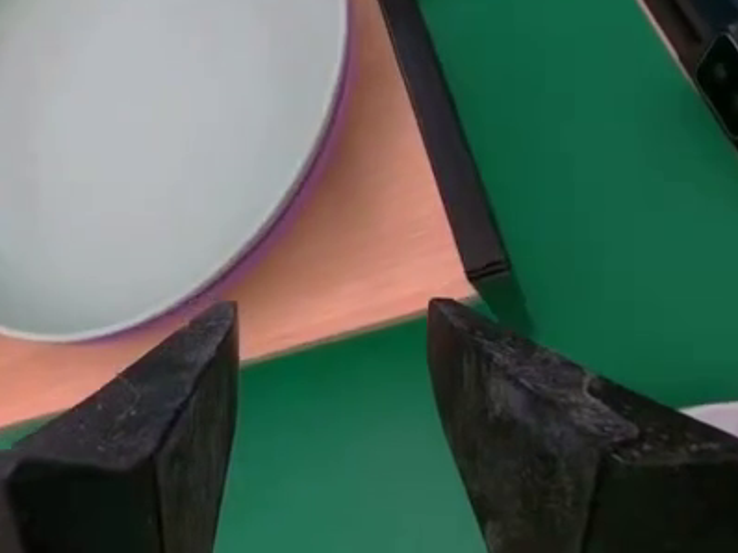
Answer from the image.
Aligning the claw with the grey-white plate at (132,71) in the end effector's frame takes 8 cm to the left and 3 cm up.
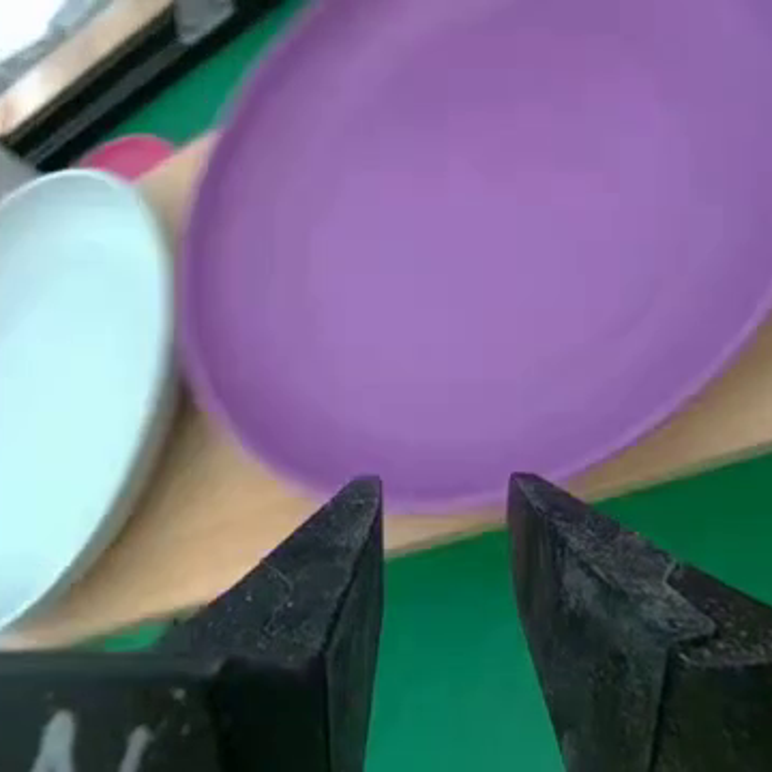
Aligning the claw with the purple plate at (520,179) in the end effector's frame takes 3 cm to the right and 4 cm up.
